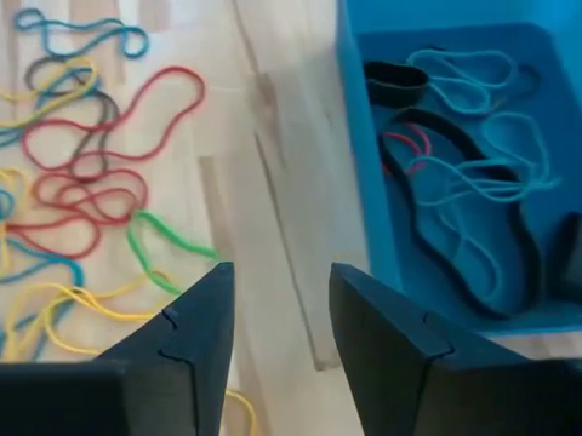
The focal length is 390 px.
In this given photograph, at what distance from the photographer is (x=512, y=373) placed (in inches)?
1.88

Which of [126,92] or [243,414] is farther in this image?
[126,92]

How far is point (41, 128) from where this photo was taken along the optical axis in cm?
27.9

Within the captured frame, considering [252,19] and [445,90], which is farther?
[252,19]

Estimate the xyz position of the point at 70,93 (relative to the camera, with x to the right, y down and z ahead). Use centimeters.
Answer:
(-17.1, -9.7, 29.1)

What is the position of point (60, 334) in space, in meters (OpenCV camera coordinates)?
(-0.139, 0.071, 0.226)

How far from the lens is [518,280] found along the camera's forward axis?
0.819 ft

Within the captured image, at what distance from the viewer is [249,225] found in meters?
0.259

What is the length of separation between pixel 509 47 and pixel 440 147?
0.372ft

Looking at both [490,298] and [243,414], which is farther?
[490,298]

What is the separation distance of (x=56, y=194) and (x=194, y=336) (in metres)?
0.246

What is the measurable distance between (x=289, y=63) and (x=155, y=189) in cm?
14.4

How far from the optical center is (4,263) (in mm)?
238

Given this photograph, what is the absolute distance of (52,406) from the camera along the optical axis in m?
0.033

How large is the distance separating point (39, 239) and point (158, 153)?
98mm

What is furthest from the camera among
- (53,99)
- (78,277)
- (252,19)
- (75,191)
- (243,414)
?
(252,19)

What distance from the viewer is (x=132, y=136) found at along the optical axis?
0.280 metres

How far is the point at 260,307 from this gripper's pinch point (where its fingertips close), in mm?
136

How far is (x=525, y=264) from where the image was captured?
0.252 m

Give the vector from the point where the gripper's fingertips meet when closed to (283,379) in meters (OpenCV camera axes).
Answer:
(-0.004, 0.073, 0.115)

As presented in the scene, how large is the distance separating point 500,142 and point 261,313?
0.664 ft

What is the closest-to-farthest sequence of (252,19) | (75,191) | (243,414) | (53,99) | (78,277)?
(243,414) → (78,277) → (75,191) → (53,99) → (252,19)

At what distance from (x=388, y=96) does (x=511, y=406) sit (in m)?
0.266

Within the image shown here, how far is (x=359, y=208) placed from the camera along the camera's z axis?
0.267 metres

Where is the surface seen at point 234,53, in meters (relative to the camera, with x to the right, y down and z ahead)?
(-0.045, -0.132, 0.313)

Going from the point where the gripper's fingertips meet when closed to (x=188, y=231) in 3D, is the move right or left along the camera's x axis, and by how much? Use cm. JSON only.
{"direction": "left", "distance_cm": 6.7}

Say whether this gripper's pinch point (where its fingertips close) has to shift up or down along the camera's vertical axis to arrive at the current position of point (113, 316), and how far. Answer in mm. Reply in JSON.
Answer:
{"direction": "down", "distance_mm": 42}
